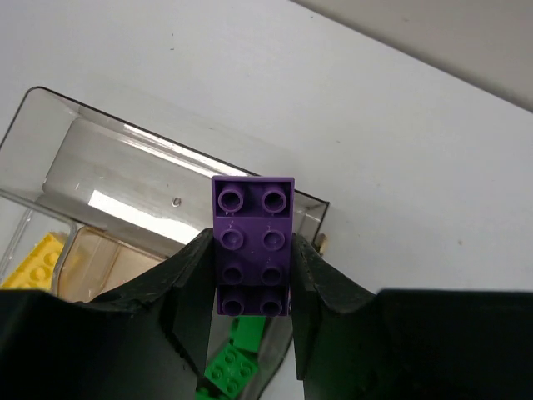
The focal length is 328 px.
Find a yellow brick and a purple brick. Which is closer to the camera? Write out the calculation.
Yellow brick: at (33, 262), depth ≈ 26.2 cm
Purple brick: at (254, 241), depth ≈ 13.3 cm
Depths: 13.3 < 26.2
Answer: purple brick
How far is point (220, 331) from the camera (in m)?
0.280
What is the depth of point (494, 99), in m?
0.310
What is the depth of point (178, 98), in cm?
29.4
